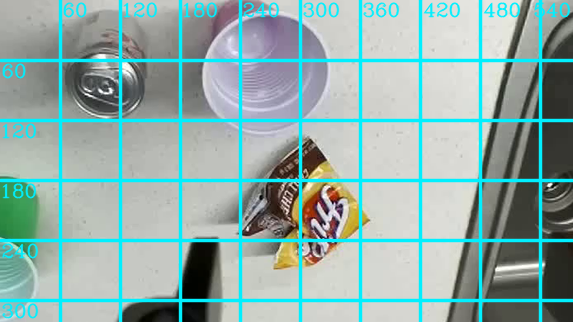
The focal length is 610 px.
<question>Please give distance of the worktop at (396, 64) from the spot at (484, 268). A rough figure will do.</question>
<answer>That's roughly 0.29 m.</answer>
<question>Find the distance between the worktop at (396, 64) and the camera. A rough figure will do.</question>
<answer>Roughly 0.57 m from the viewpoint.</answer>
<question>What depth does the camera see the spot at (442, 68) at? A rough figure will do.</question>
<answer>0.58 m, roughly.</answer>
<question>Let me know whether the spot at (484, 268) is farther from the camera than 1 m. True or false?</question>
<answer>false</answer>
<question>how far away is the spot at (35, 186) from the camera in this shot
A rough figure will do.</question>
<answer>About 0.57 m.</answer>
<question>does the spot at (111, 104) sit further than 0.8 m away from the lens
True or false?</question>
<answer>false</answer>
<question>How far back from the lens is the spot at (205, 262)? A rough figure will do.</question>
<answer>Estimated at 0.14 m.</answer>
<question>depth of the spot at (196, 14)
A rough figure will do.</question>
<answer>It's about 0.53 m away.</answer>
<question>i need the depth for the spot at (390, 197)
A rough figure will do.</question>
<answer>0.65 m or so.</answer>
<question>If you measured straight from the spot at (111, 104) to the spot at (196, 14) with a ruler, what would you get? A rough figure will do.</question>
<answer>About 0.13 m.</answer>
